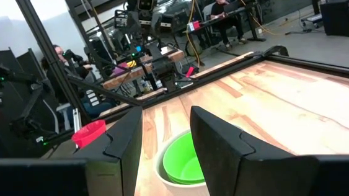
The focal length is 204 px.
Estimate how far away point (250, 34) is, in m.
4.22
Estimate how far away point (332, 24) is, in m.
2.83
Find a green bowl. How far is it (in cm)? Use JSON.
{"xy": [186, 158], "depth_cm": 34.5}
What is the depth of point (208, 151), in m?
0.08
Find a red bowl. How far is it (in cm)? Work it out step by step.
Location: (89, 133)
Edge pixels: (75, 143), (105, 121)
Size in pixels = √((105 − 75)² + (143 − 121)²) = 37 px
Actual size ≈ 11.5 cm
Distance = focal length × actual size ÷ size in pixels = 204 × 11.5 ÷ 37 = 63.4 cm
